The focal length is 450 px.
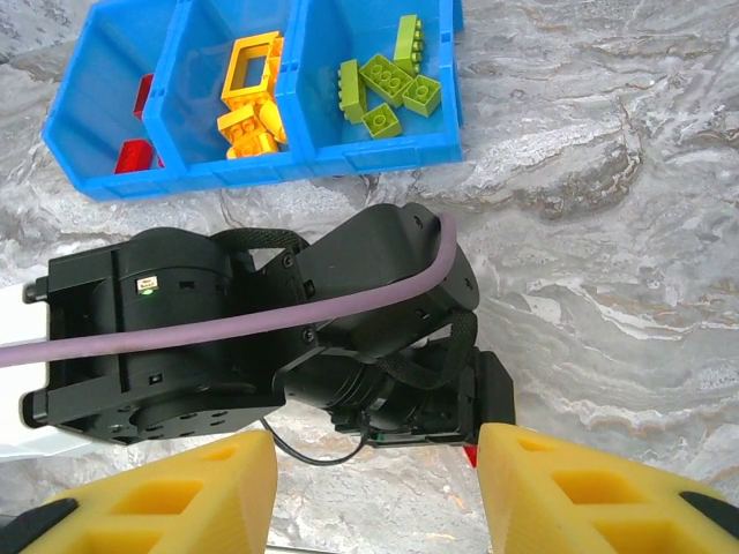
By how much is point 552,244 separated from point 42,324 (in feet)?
1.231

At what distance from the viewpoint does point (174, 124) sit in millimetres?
473

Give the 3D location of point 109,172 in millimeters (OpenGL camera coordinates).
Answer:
(-332, 133, -566)

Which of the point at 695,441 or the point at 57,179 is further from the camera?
the point at 57,179

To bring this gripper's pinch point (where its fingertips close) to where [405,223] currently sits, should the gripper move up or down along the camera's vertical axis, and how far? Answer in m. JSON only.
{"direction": "up", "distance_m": 0.057}

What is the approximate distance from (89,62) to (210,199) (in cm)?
22.7

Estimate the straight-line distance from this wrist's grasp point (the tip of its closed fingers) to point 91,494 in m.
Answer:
0.051

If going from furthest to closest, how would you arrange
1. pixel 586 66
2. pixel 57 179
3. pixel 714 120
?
pixel 57 179, pixel 586 66, pixel 714 120

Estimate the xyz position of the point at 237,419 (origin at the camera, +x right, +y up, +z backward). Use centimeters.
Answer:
(-5.6, -5.9, -18.8)

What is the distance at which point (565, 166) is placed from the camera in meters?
0.427

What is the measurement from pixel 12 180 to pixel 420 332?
0.760 metres

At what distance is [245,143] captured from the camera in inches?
20.60

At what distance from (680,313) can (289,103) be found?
37.8 centimetres

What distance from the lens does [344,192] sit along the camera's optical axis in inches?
19.28

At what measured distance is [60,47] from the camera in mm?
767

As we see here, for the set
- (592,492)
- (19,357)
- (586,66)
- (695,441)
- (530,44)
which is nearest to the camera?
(592,492)

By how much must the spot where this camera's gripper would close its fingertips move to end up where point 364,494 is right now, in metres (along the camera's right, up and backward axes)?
(-0.007, -0.147, -0.283)

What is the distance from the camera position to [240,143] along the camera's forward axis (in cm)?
52.4

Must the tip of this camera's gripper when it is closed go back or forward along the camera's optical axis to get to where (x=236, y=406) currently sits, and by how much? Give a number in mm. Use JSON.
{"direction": "forward", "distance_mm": 80}

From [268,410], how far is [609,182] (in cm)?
36.8

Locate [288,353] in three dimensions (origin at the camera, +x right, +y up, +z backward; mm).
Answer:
(-35, -32, -190)

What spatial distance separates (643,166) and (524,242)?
0.416 ft

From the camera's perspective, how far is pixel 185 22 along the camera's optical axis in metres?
0.495

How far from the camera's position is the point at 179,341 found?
0.155 meters

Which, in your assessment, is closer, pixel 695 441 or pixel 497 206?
pixel 695 441

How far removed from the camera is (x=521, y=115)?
0.460 m
